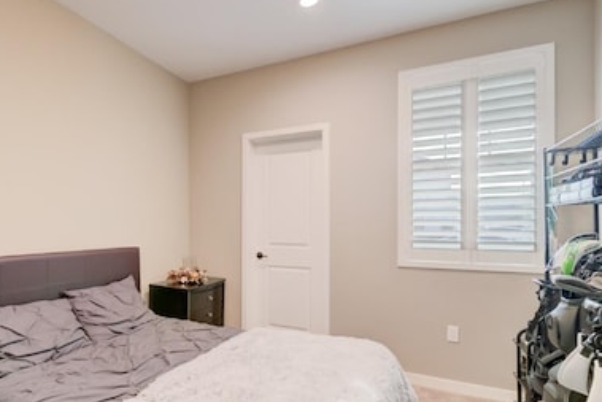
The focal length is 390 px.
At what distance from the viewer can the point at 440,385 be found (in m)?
3.17

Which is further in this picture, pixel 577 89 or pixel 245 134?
pixel 245 134

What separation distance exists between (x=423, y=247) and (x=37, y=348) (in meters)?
2.77

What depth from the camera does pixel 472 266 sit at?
3158mm

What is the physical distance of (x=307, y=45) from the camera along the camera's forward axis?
3.48 m

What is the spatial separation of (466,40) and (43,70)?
3024 mm

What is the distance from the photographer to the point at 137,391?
152 centimetres

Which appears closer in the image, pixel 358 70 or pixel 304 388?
pixel 304 388

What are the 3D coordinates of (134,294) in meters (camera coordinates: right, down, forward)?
(-1.24, 0.69, 2.65)

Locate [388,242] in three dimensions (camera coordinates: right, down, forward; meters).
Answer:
(0.66, 0.35, 3.38)

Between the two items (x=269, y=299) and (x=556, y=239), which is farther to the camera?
(x=269, y=299)

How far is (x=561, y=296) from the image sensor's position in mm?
2380

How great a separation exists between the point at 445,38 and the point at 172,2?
2048mm

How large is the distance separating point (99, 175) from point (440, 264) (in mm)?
2719

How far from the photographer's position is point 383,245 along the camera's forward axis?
3390mm

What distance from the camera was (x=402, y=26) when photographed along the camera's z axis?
330cm

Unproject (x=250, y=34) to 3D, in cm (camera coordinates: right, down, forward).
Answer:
(-45, -133, 321)

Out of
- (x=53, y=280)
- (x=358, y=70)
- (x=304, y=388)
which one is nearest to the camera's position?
(x=304, y=388)

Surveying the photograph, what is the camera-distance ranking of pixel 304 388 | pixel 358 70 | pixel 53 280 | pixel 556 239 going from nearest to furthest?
1. pixel 304 388
2. pixel 53 280
3. pixel 556 239
4. pixel 358 70

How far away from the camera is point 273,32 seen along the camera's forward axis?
10.6 feet

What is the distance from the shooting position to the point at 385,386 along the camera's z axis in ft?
5.98

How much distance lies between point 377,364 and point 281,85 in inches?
105

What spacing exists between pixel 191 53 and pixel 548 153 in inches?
109
